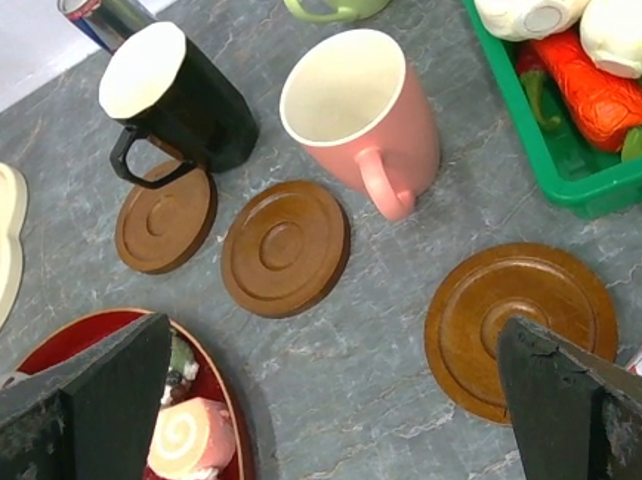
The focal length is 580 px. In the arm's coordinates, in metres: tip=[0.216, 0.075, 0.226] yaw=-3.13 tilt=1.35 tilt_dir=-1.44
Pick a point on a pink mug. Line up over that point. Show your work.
Pink mug: pixel (352, 104)
Spot straight below the gripper: (513, 434)
Error right in the picture ≈ -0.063 m
Error up in the picture ≈ 0.211 m
Picture right, in the arm's axes = (cos(yaw), sin(yaw)) = (cos(-3.13), sin(-3.13)) = (-1.000, -0.012)
Picture up, in the arm's axes = (-sin(yaw), cos(yaw)) = (0.012, -1.000)
Move = error right * picture right + error up * picture up = -0.063 * (-1.000, -0.012) + 0.211 * (0.012, -1.000) = (0.066, -0.210) m
New position = tip + move = (0.216, 0.075) + (0.066, -0.210) = (0.282, -0.135) m
Distance to move = sqrt(0.066^2 + (-0.210)^2) = 0.220 m
Lined up before the move (within 0.02 m)? 0.220 >= 0.02, so no
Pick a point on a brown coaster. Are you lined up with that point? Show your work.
Brown coaster: pixel (534, 281)
Spot straight below the gripper: (513, 434)
Error right in the picture ≈ 0.027 m
Error up in the picture ≈ 0.085 m
Picture right, in the arm's axes = (cos(yaw), sin(yaw)) = (cos(-3.13), sin(-3.13)) = (-1.000, -0.012)
Picture up, in the arm's axes = (-sin(yaw), cos(yaw)) = (0.012, -1.000)
Move = error right * picture right + error up * picture up = 0.027 * (-1.000, -0.012) + 0.085 * (0.012, -1.000) = (-0.026, -0.085) m
New position = tip + move = (0.216, 0.075) + (-0.026, -0.085) = (0.190, -0.010) m
Distance to move = sqrt((-0.026)^2 + (-0.085)^2) = 0.089 m
Lined up (within 0.02 m)? 0.089 >= 0.02, so no
